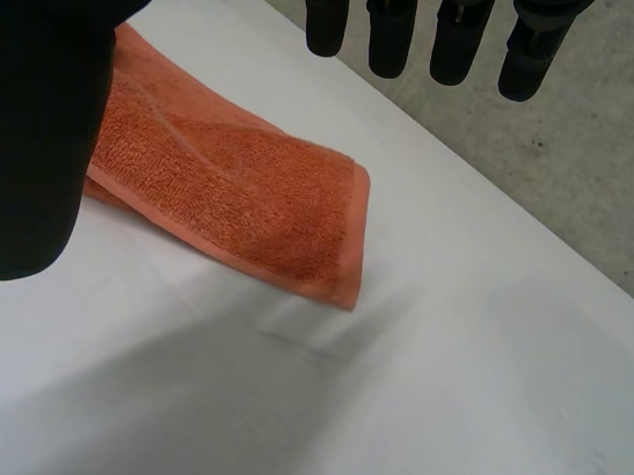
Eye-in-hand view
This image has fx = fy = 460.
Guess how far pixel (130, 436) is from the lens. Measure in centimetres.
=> ~15.9 cm
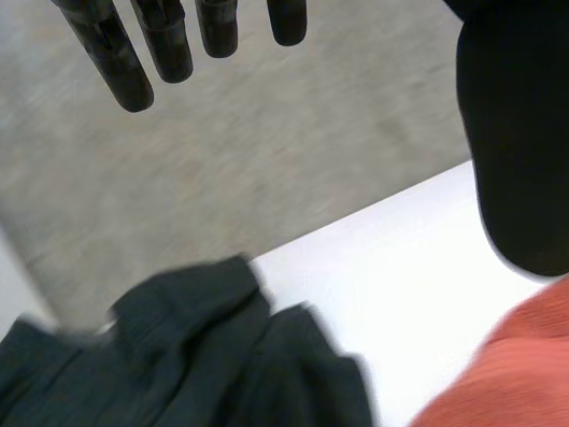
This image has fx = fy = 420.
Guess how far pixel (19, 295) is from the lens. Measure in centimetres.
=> ~58.3 cm
